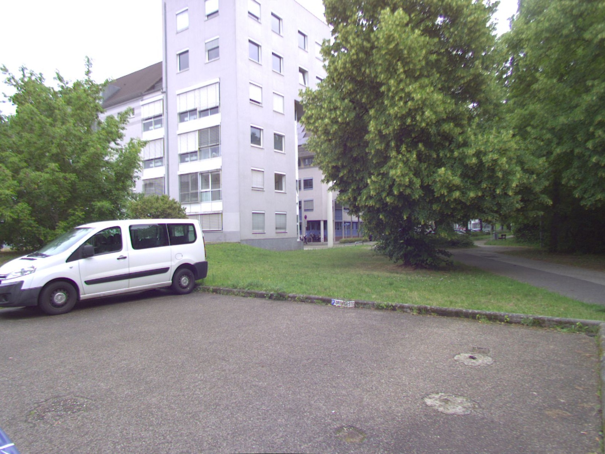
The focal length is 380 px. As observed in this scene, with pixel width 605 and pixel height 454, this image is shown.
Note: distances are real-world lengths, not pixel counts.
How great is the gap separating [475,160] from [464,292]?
412 cm

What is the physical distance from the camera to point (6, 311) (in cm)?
764

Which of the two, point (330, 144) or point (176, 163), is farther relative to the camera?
point (176, 163)

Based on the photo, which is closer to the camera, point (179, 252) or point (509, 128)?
point (179, 252)

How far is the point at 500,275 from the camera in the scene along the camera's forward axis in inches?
465

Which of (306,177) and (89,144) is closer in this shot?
(89,144)

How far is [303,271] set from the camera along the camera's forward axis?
45.1 feet

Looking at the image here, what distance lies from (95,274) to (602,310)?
9401 millimetres

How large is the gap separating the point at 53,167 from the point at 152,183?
1562 centimetres

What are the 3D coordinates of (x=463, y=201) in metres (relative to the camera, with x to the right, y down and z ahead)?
(4.75, -0.73, 11.58)

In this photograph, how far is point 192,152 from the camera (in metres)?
27.7

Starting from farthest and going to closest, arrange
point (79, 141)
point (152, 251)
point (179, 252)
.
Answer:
point (79, 141), point (179, 252), point (152, 251)

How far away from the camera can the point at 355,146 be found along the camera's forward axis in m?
14.1

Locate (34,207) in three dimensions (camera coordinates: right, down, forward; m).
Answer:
(-11.46, -0.79, 15.30)

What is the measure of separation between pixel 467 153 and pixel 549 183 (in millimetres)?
3204

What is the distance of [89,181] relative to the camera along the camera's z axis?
47.9ft

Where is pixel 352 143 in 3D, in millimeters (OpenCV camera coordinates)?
(1676, -2757, 12975)

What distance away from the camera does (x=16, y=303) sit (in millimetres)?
6617

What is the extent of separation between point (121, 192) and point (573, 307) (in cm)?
1537

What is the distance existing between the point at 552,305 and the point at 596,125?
24.6 feet

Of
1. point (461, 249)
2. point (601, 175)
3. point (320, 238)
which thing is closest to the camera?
point (601, 175)

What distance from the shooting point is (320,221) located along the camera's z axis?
2105 inches

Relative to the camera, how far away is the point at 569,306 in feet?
22.3
